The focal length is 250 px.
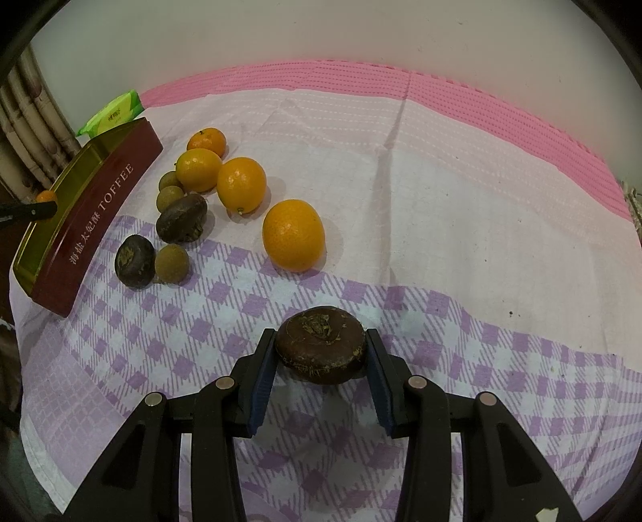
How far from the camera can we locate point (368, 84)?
263 mm

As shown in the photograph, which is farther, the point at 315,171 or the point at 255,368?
the point at 315,171

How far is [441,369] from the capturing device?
10.8 cm

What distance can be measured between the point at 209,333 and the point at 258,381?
0.223 ft

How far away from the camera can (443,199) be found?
16.1 cm

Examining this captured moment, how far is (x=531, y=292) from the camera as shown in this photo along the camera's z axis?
0.126m

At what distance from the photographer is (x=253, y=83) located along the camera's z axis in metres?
0.291

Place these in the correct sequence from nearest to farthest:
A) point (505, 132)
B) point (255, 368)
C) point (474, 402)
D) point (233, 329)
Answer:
point (474, 402), point (255, 368), point (233, 329), point (505, 132)

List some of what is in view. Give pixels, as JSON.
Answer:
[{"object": "dark brown water chestnut", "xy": [321, 343]}, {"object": "tin", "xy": [96, 217]}, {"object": "mandarin", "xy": [45, 196]}]

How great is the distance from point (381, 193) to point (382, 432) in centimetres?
14.9

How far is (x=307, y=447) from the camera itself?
9.8cm

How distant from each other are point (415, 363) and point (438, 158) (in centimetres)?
17.1

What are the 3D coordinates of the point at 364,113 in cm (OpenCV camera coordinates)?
(4.9, -17.0, 22.2)

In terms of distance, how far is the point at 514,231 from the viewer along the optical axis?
148mm

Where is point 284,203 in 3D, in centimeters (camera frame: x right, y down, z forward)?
(-1.9, -3.8, 13.2)

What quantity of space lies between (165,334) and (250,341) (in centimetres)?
6.0

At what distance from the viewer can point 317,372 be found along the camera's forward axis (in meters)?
0.093

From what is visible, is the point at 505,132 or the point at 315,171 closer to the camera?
the point at 315,171
